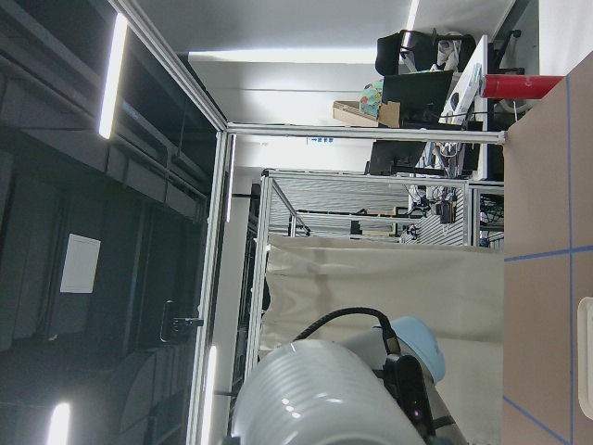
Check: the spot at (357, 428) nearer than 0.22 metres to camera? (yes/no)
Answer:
Yes
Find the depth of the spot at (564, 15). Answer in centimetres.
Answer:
Depth: 119.9 centimetres.
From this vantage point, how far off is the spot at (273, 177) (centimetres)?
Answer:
Estimated at 210.9 centimetres.
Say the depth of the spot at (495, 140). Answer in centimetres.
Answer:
I'd estimate 133.4 centimetres.
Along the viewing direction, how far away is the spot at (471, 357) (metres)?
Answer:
That's 1.798 metres.
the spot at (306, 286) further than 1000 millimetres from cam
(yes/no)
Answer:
Yes
